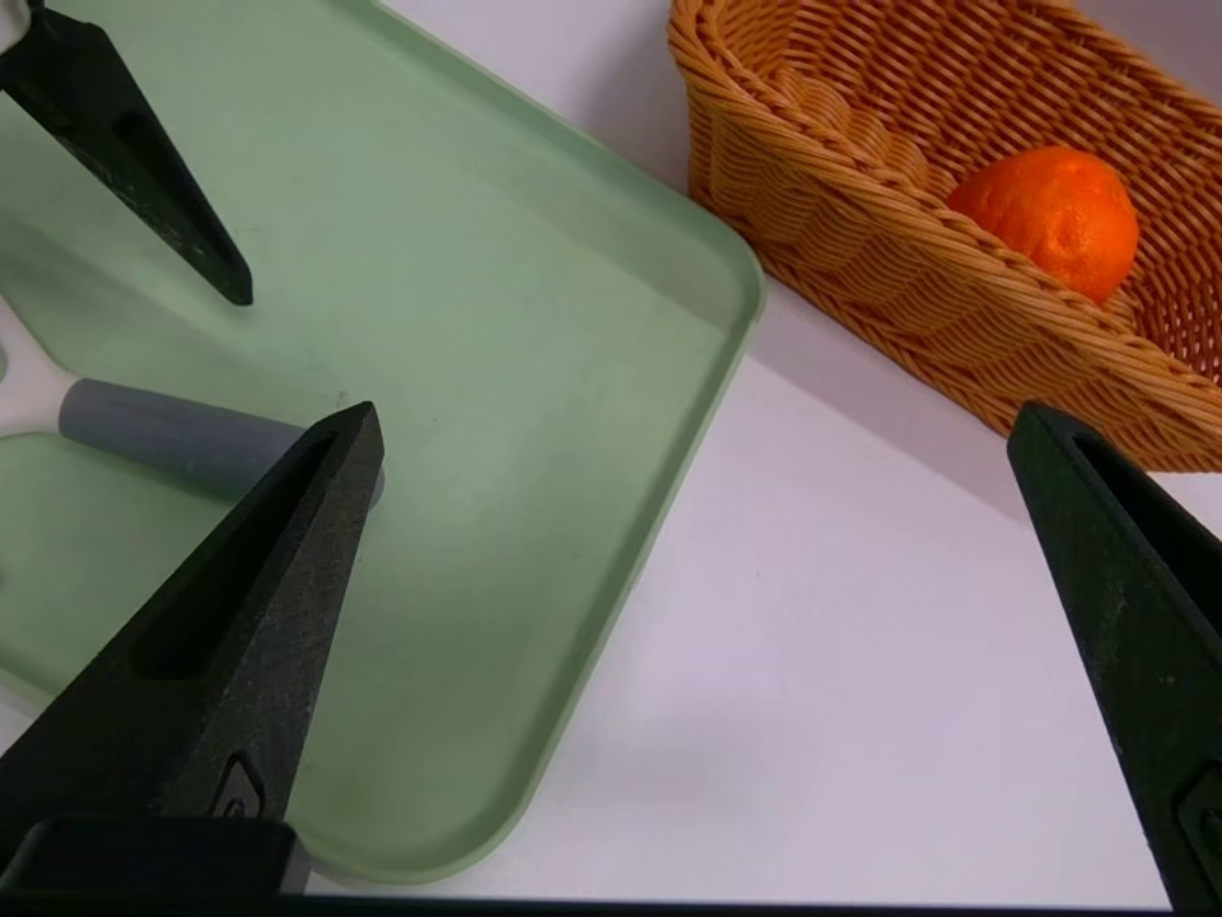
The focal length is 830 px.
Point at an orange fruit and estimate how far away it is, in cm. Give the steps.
Pixel: (1048, 199)
Endpoints: (995, 163), (1133, 256)
Apparent size = √((1133 - 995)² + (256 - 163)²) = 166 px
Physical size ≈ 6.3 cm
Distance = focal length × physical size / apparent size = 830 × 6.3 / 166 = 31.5 cm
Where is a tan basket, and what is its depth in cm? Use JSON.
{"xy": [861, 99], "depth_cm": 41.2}
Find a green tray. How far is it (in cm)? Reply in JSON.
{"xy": [504, 291], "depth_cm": 30.2}
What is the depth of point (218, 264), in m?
0.22
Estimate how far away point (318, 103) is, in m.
0.31
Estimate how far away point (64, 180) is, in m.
0.26
